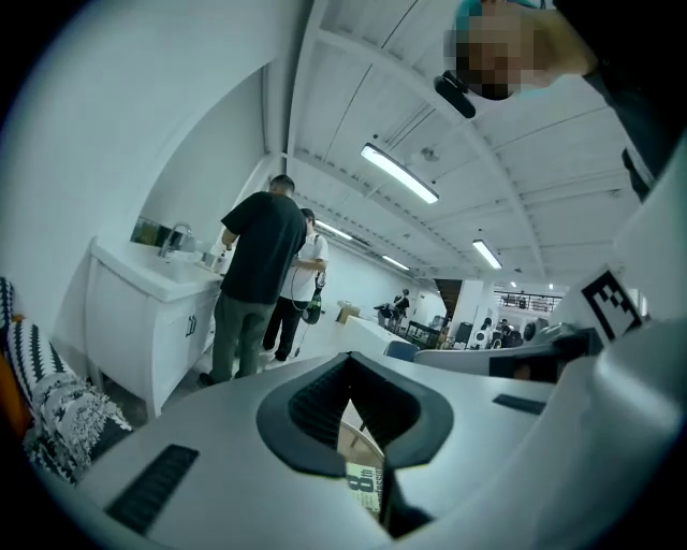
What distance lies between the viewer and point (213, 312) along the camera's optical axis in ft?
3.203

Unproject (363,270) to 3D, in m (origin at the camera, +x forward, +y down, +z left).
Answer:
(4.991, -0.115, -0.484)

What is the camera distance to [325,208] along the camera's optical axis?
160.63 inches

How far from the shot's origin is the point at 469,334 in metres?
3.739

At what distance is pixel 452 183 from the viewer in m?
1.860

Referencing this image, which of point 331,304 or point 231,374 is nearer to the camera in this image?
point 231,374

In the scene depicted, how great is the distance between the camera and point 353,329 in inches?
115.15

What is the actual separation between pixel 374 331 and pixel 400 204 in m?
2.354

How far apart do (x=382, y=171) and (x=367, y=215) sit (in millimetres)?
1501

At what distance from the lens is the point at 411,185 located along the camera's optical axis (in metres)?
1.833

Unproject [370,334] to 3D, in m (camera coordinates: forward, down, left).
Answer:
(2.518, 0.983, -0.374)

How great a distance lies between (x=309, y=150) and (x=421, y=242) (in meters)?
3.244

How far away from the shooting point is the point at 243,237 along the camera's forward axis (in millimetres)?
819

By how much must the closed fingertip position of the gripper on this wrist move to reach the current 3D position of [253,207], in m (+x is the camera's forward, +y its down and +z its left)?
(0.696, -0.426, 0.537)

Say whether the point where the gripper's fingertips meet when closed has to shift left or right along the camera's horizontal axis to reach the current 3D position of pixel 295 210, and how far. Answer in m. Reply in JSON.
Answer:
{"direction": "left", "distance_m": 0.339}

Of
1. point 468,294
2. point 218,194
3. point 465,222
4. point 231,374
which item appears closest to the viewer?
point 231,374

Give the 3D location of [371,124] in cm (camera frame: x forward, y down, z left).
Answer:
(148.3, -174.5, -28.1)

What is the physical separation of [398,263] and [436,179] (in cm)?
299.6

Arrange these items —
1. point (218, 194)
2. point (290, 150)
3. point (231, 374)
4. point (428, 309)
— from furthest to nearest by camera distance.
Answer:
point (428, 309) → point (290, 150) → point (218, 194) → point (231, 374)

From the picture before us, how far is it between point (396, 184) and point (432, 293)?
3679 millimetres

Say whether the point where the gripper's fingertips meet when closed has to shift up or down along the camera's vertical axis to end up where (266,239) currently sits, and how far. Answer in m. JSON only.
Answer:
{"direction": "up", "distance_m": 0.247}

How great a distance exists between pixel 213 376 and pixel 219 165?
71.58 inches

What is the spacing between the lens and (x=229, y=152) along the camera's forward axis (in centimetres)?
119.1

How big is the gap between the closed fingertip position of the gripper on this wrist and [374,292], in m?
4.988

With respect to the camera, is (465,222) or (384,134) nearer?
(384,134)

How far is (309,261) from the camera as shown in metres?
1.448

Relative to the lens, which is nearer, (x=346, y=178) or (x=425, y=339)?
(x=346, y=178)
